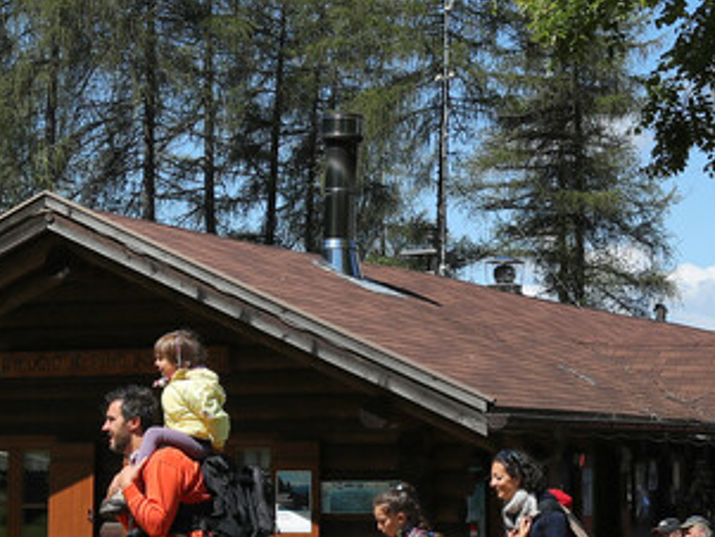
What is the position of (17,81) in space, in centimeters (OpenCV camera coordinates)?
(-673, -373, 3786)

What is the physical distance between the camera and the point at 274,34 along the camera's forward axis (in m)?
42.6

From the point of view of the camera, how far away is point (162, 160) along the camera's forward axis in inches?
1630

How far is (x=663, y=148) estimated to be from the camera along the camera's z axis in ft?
60.2

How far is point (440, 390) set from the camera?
49.7 ft

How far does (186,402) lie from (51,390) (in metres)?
9.33

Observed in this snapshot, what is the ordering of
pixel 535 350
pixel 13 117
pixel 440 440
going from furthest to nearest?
1. pixel 13 117
2. pixel 535 350
3. pixel 440 440

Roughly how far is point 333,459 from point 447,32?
25743 mm

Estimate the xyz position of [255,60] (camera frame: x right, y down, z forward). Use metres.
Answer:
(-2.25, -4.65, 41.86)

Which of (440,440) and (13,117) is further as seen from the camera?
(13,117)

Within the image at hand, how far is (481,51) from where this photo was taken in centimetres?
4148

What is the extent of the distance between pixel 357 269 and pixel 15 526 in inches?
207

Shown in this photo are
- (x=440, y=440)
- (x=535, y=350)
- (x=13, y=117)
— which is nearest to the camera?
(x=440, y=440)

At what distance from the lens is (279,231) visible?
143 feet

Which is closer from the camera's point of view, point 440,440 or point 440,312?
point 440,440

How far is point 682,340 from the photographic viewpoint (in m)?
22.5

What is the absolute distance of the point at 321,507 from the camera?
1652 cm

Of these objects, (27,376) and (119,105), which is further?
(119,105)

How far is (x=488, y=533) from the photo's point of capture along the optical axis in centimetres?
1655

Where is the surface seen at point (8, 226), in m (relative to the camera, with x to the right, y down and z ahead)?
(-3.18, -0.38, 17.40)

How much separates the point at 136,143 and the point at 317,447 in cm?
2454

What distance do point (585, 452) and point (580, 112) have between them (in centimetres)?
2458

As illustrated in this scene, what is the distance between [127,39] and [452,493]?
950 inches
